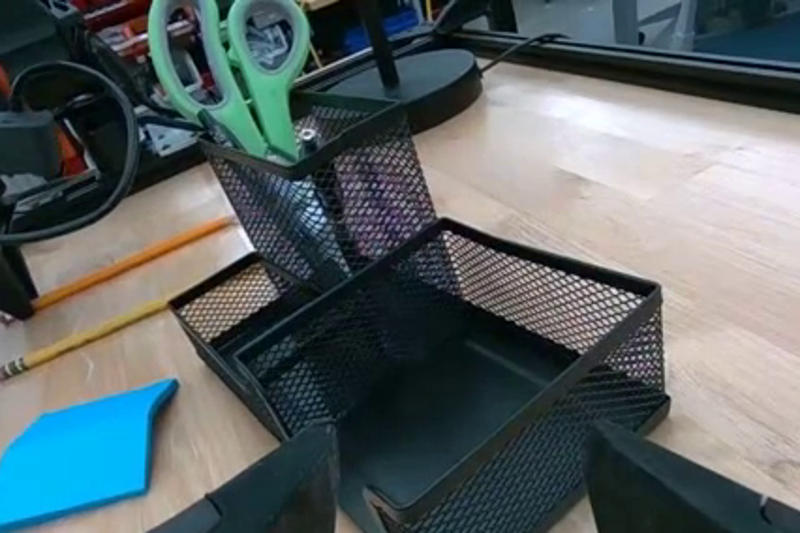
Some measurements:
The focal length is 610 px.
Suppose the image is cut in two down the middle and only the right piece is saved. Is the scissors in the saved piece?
no
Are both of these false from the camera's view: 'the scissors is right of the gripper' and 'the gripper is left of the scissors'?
yes
